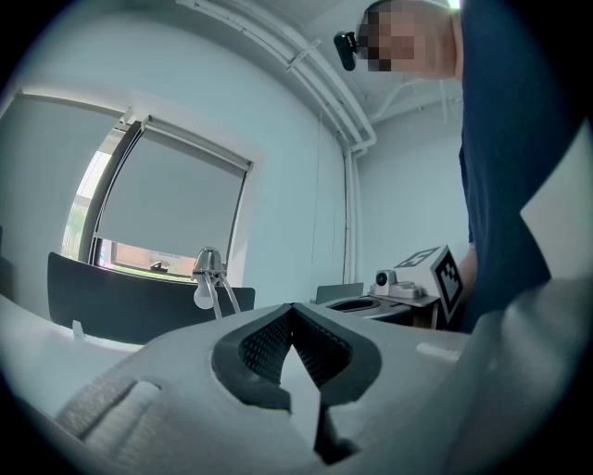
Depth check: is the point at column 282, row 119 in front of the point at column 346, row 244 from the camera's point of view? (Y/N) Y.
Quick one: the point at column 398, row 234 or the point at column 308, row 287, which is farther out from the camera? The point at column 398, row 234.
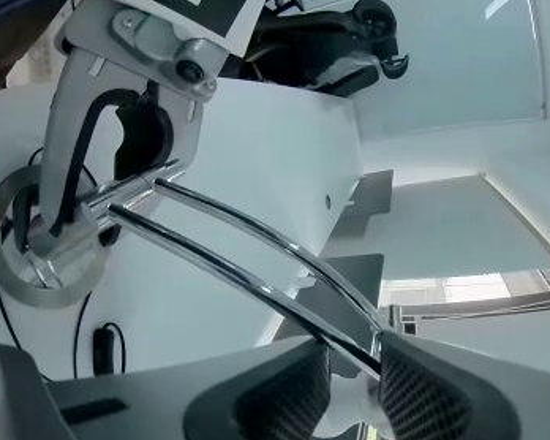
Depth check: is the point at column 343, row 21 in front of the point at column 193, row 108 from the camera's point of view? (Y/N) N.
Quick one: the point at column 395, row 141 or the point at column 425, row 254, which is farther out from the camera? The point at column 395, row 141.
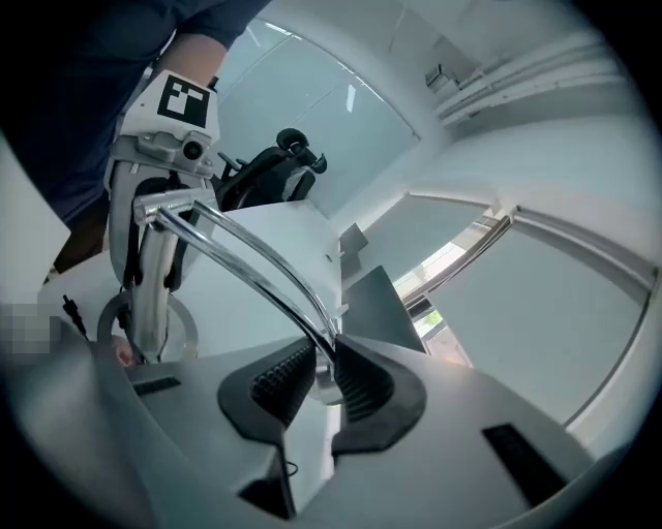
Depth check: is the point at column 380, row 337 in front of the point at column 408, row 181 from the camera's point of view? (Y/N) Y.
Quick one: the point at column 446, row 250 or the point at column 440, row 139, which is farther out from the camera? The point at column 440, row 139.
